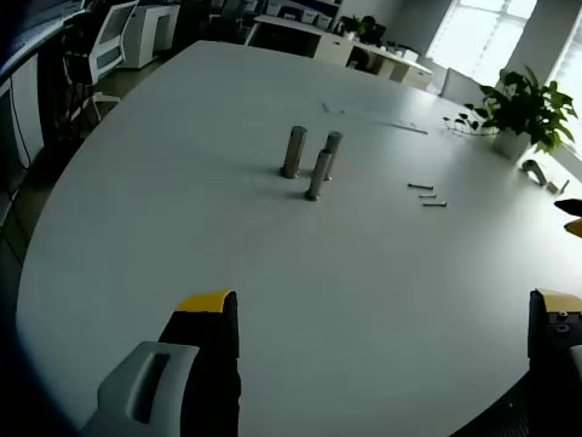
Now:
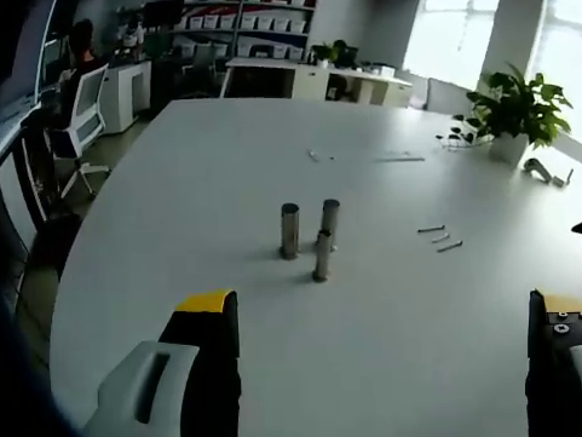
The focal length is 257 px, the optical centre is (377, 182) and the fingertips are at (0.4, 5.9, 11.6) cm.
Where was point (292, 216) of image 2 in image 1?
[299, 137]
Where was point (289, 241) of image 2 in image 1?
[291, 163]
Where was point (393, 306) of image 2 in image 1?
[373, 237]
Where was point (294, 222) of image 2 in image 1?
[298, 144]
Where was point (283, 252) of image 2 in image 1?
[283, 171]
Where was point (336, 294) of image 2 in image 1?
[324, 214]
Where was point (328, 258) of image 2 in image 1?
[322, 182]
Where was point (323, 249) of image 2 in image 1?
[319, 172]
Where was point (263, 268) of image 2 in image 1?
[261, 180]
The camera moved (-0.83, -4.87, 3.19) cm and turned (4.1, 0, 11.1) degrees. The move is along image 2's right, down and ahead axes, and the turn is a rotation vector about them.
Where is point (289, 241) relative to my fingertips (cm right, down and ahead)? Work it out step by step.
Match in image 1: (291, 163)
Lens distortion: too large to triangulate
Depth by eye ~ 26.5 cm
Right of the camera ~ -9.7 cm
Down from the camera ~ 6.4 cm
Offset = (right, down, depth) - fingertips = (-9.7, 6.4, 26.5) - (0.4, 5.9, 11.6) = (-10.1, 0.5, 14.9) cm
Between the fingers? no
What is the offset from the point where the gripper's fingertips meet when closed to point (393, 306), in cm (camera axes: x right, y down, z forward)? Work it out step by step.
Match in image 1: (373, 237)
Lens distortion: too large to triangulate
Depth by eye ~ 24.8 cm
Right of the camera ~ 1.7 cm
Down from the camera ~ 13.1 cm
Offset = (right, down, depth) - fingertips = (1.7, 13.1, 24.8) - (0.4, 5.9, 11.6) = (1.3, 7.2, 13.2) cm
Between the fingers? no
